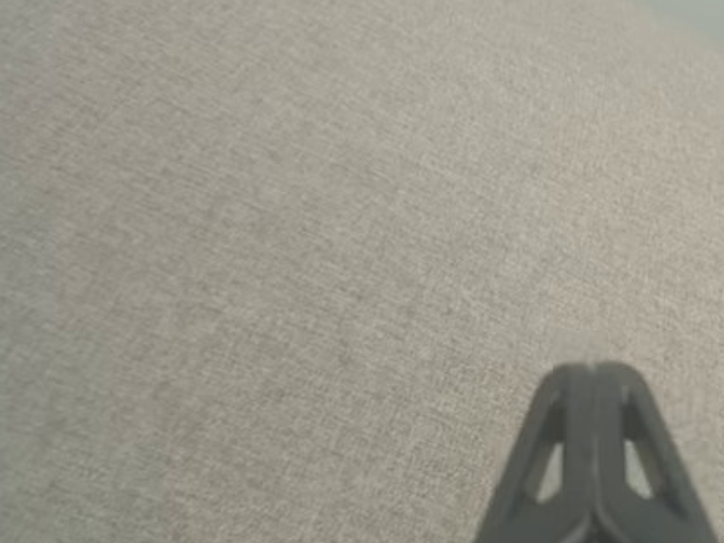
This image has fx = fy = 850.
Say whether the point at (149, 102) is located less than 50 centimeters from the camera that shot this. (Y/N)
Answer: Y.
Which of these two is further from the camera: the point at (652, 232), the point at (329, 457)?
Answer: The point at (652, 232).
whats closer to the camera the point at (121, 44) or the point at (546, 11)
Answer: The point at (121, 44).
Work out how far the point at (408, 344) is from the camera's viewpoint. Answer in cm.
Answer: Approx. 21.8 centimeters.
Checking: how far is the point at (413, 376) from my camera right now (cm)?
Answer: Approx. 21.2 centimeters.
